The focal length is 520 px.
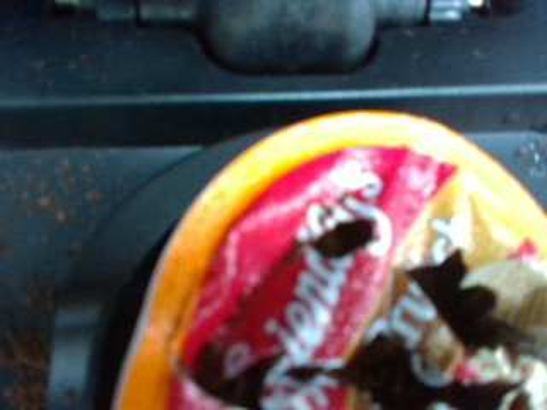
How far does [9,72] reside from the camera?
6.2 centimetres

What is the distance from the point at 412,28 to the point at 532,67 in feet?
0.056

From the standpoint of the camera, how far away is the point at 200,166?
60 millimetres

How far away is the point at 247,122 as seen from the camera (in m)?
0.068

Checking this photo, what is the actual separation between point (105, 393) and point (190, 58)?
4.0cm

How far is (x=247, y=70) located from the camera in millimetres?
66

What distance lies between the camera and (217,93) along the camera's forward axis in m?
0.064

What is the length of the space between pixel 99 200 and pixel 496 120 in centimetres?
5.5

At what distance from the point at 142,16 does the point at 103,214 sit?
2.6cm

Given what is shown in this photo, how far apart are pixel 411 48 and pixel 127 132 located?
3.9 centimetres

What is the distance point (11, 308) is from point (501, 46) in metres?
0.070

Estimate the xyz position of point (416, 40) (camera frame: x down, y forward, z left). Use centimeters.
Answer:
(-2.2, 7.0, -1.8)

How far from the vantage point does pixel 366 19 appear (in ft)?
0.219

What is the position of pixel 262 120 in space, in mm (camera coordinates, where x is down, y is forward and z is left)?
(-11, 68, 3)

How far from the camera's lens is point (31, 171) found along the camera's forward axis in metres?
0.067

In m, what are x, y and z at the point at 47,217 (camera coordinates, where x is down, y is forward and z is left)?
(0.002, 0.065, 0.029)

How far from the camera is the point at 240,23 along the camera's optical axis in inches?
2.52

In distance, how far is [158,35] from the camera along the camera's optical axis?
6.6 cm
